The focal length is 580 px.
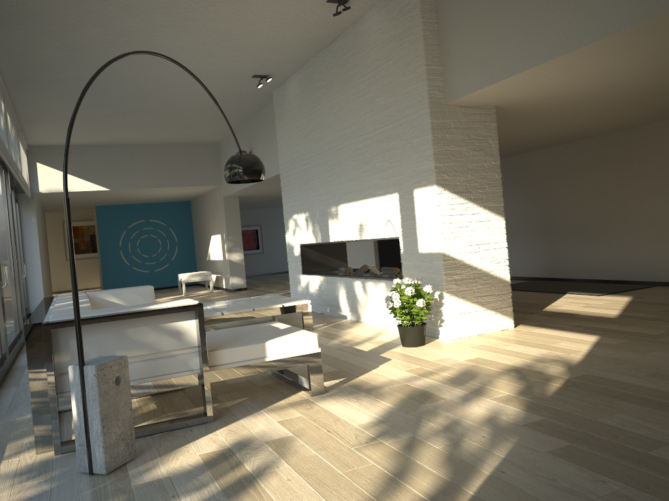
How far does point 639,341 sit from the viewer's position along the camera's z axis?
4.13 m

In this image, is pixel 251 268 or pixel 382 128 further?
pixel 251 268

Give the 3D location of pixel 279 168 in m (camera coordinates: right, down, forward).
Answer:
(-0.77, -1.05, 8.12)

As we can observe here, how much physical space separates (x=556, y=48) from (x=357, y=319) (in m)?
3.51

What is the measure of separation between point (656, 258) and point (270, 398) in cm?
556

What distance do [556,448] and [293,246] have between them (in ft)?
19.0

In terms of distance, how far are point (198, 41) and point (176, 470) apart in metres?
4.65

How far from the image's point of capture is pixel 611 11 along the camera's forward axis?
10.9 ft

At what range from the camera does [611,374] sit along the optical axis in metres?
3.36

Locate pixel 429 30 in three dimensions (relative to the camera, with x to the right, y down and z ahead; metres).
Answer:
(0.79, -1.76, 4.79)

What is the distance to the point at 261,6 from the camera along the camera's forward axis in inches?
204

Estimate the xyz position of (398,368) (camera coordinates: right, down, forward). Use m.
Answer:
(0.43, 0.86, 3.95)

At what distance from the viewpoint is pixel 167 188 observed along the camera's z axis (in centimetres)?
1163

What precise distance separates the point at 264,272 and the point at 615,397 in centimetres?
1435

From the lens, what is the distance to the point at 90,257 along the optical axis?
1748cm

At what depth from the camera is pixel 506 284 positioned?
5.03 metres

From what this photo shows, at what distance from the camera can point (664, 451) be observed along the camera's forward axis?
2.23 meters

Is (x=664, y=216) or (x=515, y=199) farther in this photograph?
(x=515, y=199)

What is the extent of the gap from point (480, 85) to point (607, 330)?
7.18 feet

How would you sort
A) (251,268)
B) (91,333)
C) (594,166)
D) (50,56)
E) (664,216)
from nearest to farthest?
(91,333), (50,56), (664,216), (594,166), (251,268)

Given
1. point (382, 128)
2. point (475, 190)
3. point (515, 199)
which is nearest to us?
point (475, 190)

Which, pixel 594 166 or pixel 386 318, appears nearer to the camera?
pixel 386 318

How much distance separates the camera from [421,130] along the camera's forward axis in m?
4.88
